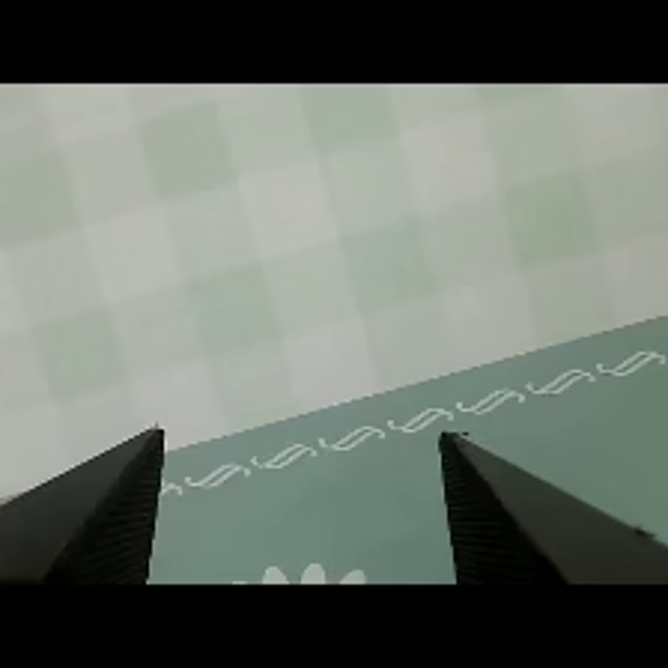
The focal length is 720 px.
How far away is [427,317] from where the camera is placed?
34.7cm

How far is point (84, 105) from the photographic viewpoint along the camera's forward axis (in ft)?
1.111

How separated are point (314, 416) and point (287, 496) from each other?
0.043 m

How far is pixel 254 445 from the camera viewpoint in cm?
35.7

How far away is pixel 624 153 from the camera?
0.334 metres

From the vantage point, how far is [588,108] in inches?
13.08

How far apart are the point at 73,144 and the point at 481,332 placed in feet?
0.708

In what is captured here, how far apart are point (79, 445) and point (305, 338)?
0.414 feet

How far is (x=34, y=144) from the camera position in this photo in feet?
1.122

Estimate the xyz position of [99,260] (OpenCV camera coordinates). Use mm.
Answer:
(-103, -41, 348)

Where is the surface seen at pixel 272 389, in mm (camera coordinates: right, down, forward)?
(-19, 22, 353)

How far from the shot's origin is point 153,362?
35.3 cm

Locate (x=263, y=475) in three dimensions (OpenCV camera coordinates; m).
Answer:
(-0.024, 0.065, 0.358)

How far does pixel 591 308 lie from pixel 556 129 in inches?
3.39

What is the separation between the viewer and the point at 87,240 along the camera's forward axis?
34.7cm

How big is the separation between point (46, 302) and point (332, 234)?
0.472 feet

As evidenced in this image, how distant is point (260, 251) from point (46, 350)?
0.117 m

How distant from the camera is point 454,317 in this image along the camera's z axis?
1.138ft
